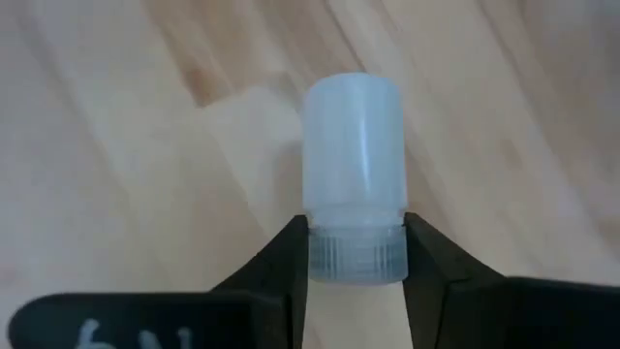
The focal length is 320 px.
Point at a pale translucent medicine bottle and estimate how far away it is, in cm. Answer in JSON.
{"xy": [354, 143], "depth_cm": 9.5}
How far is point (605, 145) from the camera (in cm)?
16.5
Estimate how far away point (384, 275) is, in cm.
8.8
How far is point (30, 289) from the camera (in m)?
0.120
